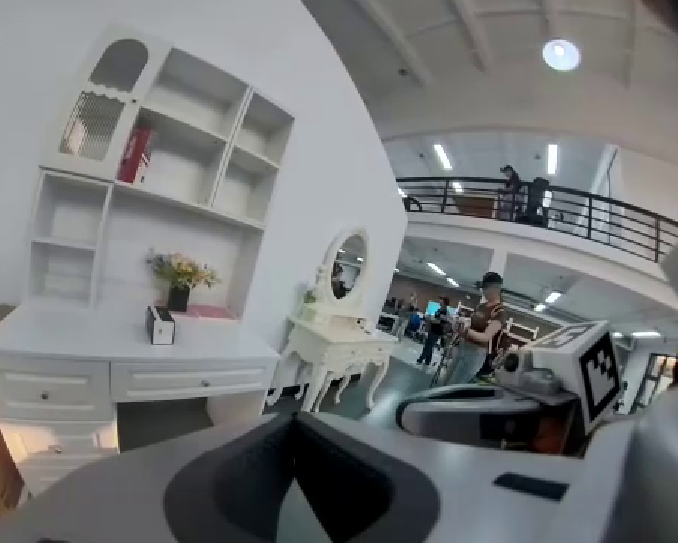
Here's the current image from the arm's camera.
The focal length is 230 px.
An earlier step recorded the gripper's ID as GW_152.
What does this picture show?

It shows a tilted view of a large indoor space with a white desk and shelves, a white dressing table with an oval mirror, and people in the background, with gripper parts in the foreground.

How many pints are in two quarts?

Four pints

For the log: distance between point <365, 162> and the point at <162, 324>?

6.6 ft

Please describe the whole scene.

A white desk with drawers and a shelf unit stands against a white wall, holding a vase of flowers and a small box, with red books on a shelf above. Beside it is a white dressing table with an oval mirror, and beyond that are people in an open work area under a railed balcony. Dark gripper parts and a white block with a black-and-white square marker fill the foreground.

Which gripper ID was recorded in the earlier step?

GW_152

For this image, determine the depth of point <483, 252>.

13.5 ft

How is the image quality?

The picture is fairly soft, with wide-angle distortion and bright ceiling lights.

